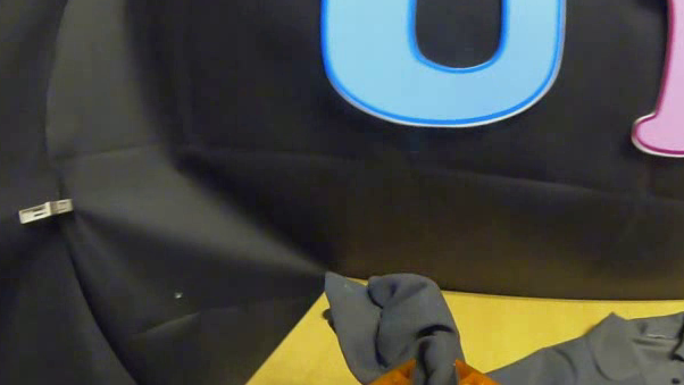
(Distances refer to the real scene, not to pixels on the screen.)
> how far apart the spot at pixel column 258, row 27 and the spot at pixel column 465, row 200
About 39.8 centimetres
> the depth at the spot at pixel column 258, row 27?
About 45.1 centimetres
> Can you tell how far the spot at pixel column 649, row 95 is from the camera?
About 30.8 centimetres
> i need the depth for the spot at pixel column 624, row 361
About 33.8 centimetres
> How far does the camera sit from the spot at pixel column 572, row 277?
About 47.6 centimetres
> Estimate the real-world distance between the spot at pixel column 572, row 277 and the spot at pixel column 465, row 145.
About 30.7 centimetres
